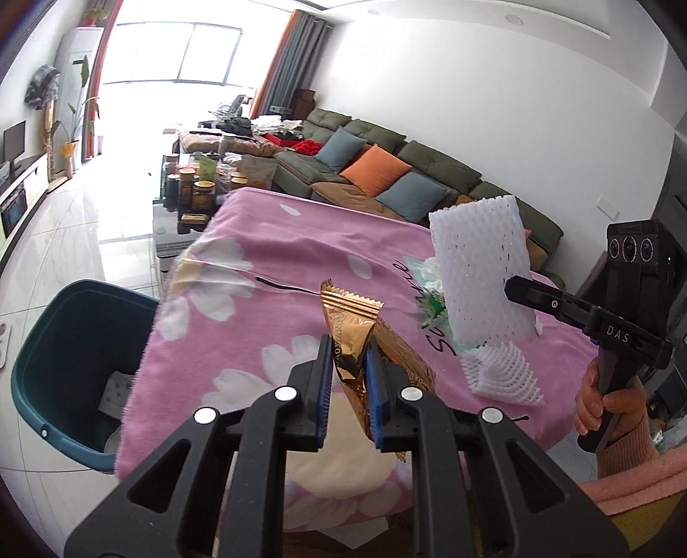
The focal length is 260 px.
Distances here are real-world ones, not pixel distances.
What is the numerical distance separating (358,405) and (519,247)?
0.558 feet

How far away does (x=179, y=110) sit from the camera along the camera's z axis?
10.073 feet

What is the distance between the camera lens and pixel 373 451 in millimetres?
146

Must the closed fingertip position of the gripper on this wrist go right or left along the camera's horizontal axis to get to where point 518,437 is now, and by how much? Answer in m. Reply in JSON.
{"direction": "right", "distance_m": 0.046}

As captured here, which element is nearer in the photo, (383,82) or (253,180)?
(253,180)

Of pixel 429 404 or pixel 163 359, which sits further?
pixel 163 359

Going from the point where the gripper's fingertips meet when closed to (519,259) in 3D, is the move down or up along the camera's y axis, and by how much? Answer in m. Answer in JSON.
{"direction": "up", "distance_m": 0.048}

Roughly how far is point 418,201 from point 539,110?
121.5cm

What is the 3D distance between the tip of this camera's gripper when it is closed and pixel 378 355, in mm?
34

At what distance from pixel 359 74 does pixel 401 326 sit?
3180 mm

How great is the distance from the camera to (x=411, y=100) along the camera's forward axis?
199.0cm

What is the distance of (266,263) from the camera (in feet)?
0.874

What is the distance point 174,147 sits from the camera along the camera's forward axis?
113.6cm

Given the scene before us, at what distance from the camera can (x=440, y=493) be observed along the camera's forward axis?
3.9cm

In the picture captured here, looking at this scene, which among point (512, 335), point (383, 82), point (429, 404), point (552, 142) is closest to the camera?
point (429, 404)

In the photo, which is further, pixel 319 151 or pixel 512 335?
pixel 319 151

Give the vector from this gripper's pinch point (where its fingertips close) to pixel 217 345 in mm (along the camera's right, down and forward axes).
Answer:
(-94, 15, 40)

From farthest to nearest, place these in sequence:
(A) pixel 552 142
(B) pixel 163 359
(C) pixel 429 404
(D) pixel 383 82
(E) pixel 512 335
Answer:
(D) pixel 383 82, (A) pixel 552 142, (E) pixel 512 335, (B) pixel 163 359, (C) pixel 429 404

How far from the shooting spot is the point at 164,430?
0.104 m

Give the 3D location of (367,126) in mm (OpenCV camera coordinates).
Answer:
(186, -1409, 2202)

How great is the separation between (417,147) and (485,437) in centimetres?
218.6

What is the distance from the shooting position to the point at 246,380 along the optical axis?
0.520 feet

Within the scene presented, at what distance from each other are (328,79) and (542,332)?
365.0cm

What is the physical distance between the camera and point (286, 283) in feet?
0.841

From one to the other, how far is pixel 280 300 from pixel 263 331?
4.1 centimetres

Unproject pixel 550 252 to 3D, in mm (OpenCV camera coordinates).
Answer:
(1240, -147, 1261)

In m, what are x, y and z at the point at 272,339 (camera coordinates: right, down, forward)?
(-0.058, 0.049, 0.195)
